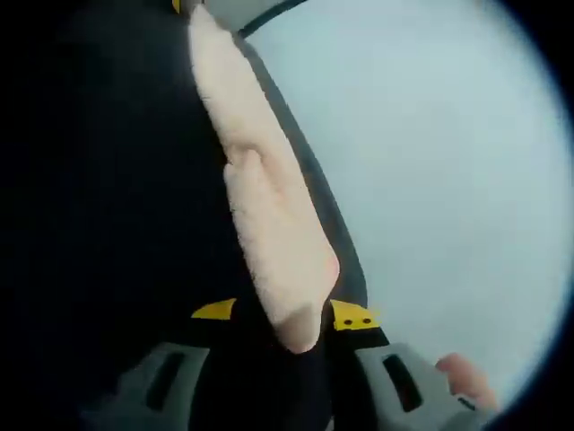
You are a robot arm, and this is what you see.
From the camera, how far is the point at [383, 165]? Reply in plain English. It's 43.5 centimetres away.
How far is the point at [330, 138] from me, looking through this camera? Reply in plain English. 50.2 centimetres, roughly.
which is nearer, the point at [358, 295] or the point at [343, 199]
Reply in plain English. The point at [358, 295] is nearer the lens.
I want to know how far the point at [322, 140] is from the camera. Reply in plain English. About 51.4 centimetres from the camera.
